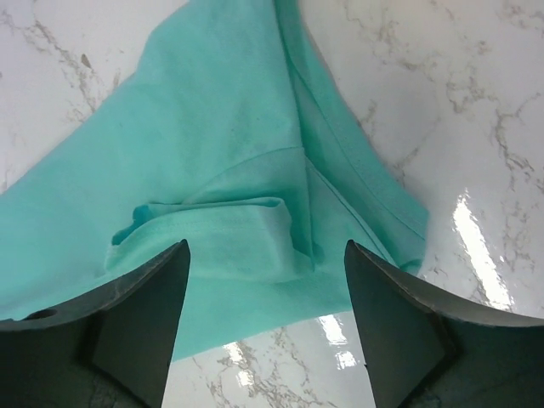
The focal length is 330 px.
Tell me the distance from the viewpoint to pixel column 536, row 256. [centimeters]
About 17 centimeters from the camera.
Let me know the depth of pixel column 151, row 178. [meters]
Depth: 0.26 meters.
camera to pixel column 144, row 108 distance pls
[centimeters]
25 centimeters, roughly.
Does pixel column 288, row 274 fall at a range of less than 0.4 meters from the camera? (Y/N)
Y
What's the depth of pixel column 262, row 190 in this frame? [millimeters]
204 millimeters or so.
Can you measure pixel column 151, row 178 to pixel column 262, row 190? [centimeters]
It's about 11 centimeters.
